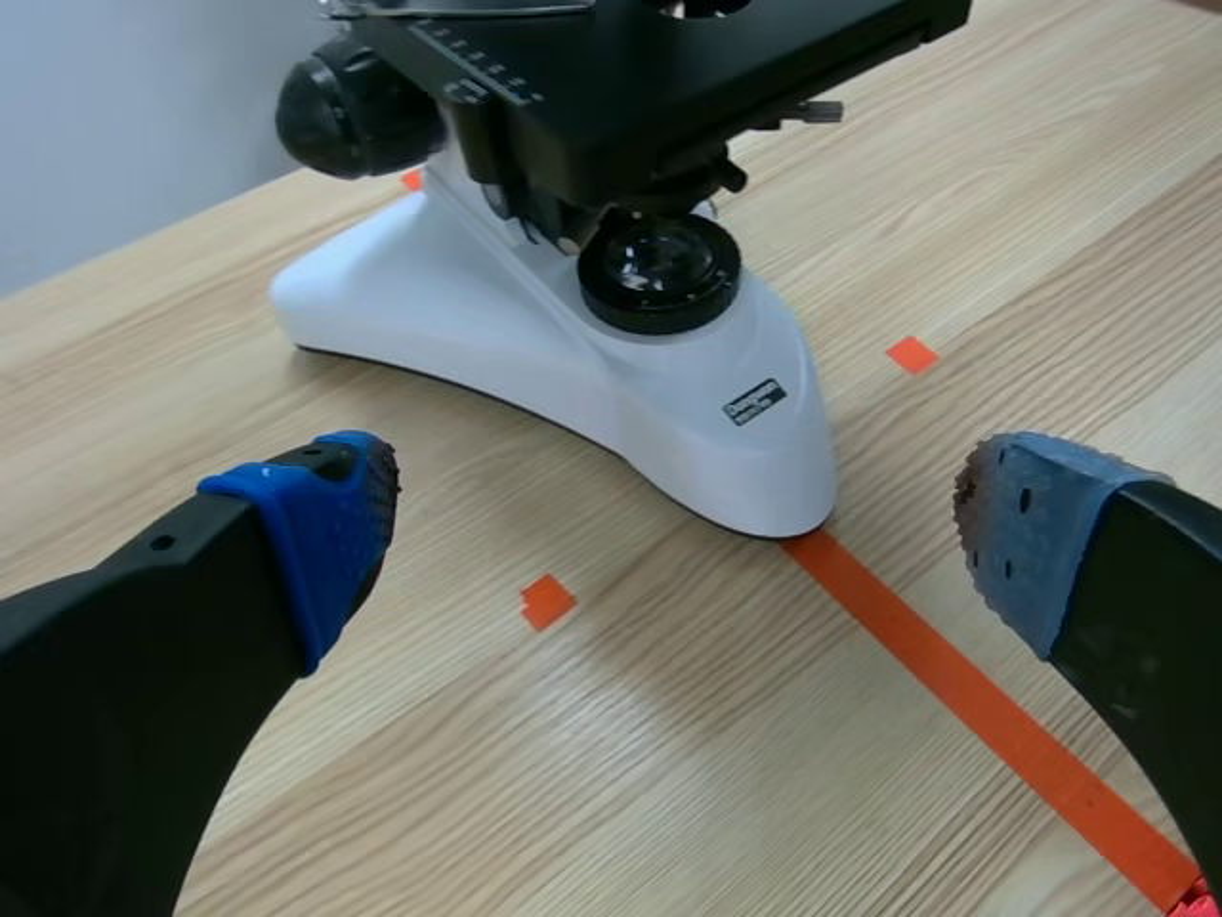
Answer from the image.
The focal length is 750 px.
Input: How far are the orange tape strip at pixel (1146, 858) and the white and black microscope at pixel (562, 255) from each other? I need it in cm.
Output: 30 centimetres
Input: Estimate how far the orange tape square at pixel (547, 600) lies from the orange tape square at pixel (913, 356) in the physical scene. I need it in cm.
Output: 21 centimetres
